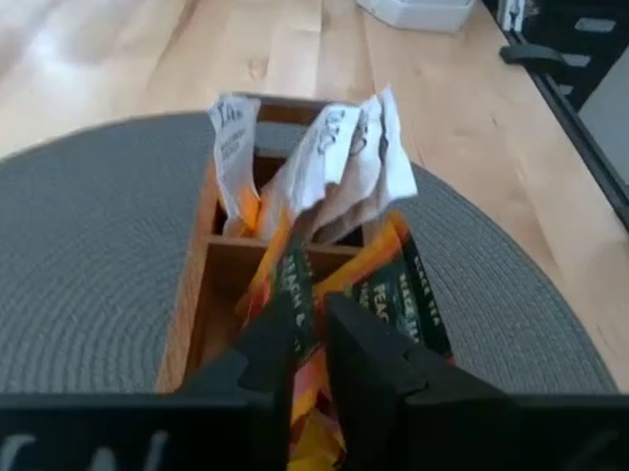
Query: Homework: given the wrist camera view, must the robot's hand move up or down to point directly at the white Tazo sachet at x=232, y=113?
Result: Up
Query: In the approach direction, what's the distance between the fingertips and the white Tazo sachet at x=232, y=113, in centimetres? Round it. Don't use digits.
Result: Eleven centimetres
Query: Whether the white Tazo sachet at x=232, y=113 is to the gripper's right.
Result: No
